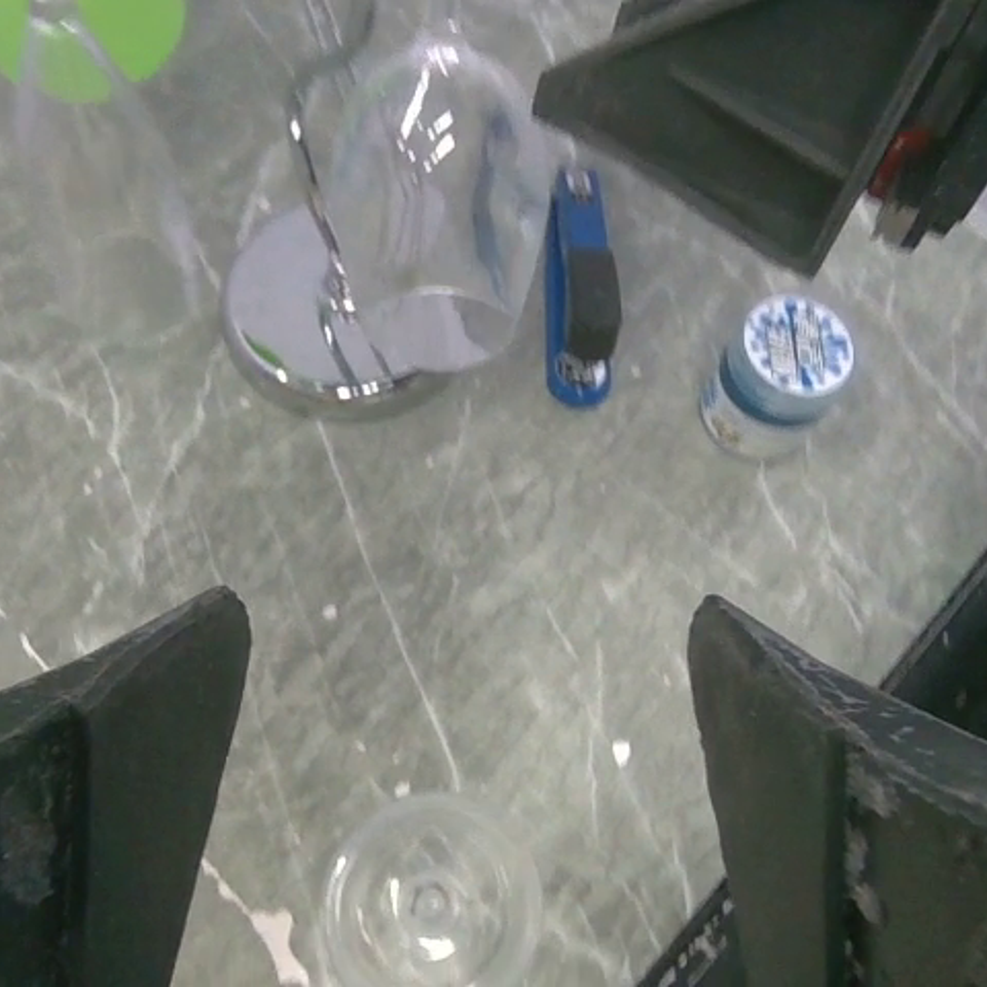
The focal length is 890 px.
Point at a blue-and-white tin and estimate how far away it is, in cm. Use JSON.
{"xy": [786, 364], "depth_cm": 44.8}
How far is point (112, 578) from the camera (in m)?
0.446
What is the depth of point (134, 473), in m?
0.469
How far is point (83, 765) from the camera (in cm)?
8.9
